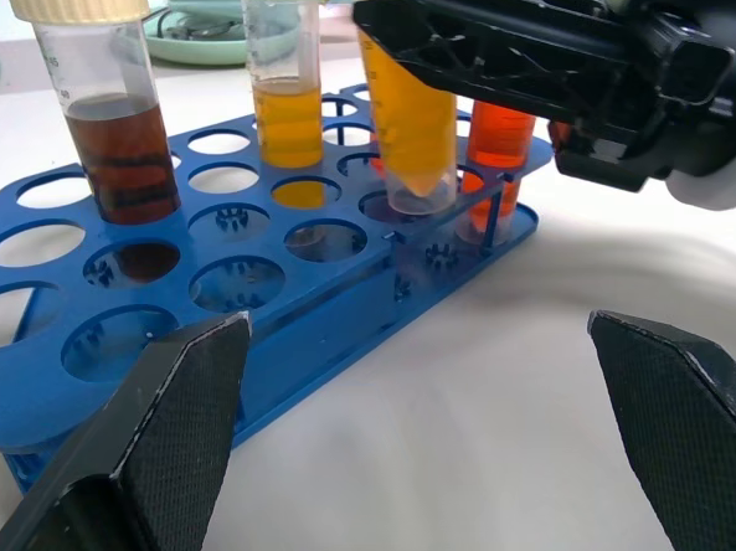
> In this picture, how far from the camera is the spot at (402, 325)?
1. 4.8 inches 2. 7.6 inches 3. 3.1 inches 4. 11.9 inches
2
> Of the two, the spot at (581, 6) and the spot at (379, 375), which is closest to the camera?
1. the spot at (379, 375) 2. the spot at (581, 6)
2
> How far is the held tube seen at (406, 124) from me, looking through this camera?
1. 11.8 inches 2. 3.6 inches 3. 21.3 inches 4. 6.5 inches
4
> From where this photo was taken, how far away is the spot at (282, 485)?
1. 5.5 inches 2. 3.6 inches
1
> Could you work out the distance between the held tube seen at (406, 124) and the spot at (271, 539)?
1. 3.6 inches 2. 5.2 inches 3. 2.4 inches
2
